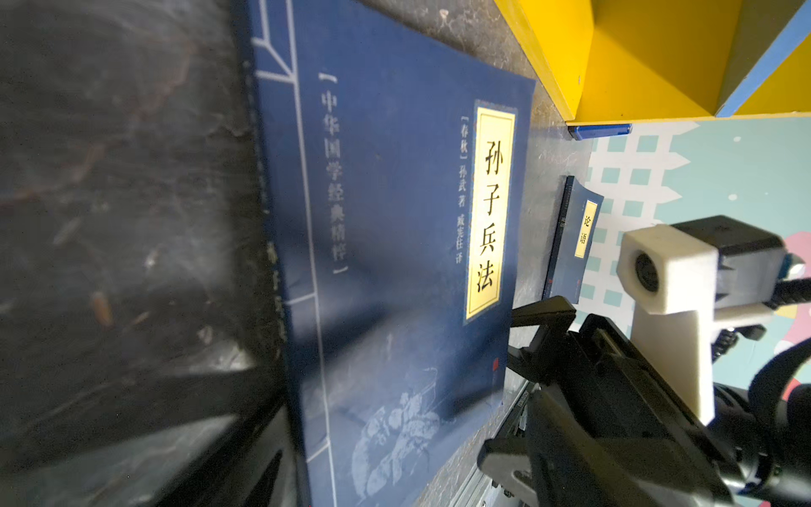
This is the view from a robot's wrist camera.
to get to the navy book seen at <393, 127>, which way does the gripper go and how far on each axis left by 0.005 metres, up by 0.079 metres and forward by 0.031 metres
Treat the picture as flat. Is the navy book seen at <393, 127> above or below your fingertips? above
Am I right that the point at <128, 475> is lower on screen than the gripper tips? yes
